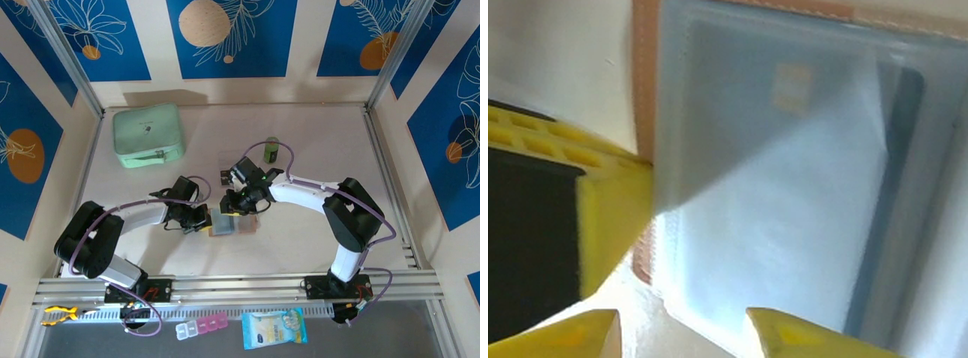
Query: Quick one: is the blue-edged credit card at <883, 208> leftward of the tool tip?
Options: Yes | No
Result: No
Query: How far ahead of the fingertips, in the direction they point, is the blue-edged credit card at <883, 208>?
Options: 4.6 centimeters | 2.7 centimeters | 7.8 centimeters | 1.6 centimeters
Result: 2.7 centimeters
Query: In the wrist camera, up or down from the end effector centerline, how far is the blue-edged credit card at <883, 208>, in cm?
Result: Up 0.8 centimeters.
